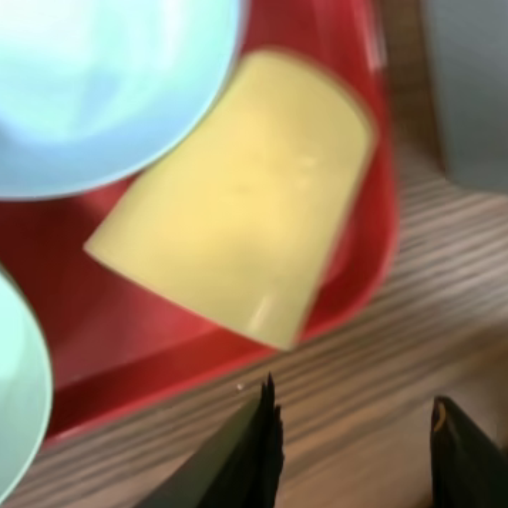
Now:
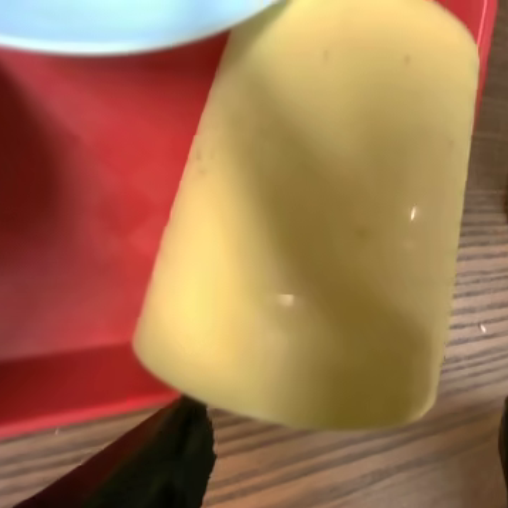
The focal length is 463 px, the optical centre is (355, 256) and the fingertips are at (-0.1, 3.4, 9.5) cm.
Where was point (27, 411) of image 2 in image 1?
[141, 393]
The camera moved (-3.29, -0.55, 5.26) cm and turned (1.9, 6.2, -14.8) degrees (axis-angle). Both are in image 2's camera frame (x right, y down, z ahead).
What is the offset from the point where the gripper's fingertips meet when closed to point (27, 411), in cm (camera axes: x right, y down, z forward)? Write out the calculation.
In image 1: (141, 393)
Lens distortion: small
Without the rotation = (141, 393) rotated by (-1.9, -6.2, 14.8) degrees = (42, 348)
Shift in y = 348 - 411 = -63 px
Pixels from centre = 348 - 256 = 92 px
Depth = (focal length * move down - pixels from centre * move ahead) / shift = (463 * (-0.55) - 92 * 5.26) / (-63) = (-254.65 - 483.92) / (-63) = -738.57 / (-63) = 11.7 cm
Right of the camera = (x - centre x) * depth / focal length = (27 - 355) * 11.7 / 463 = -8.3 cm
Down from the camera = (y - centre y) * depth / focal length = (411 - 256) * 11.7 / 463 = 3.9 cm
Offset = (right, down, depth) - fingertips = (-8.3, 3.9, 11.7) - (-0.1, 3.4, 9.5) = (-8.2, 0.5, 2.2) cm
Between the fingers? no
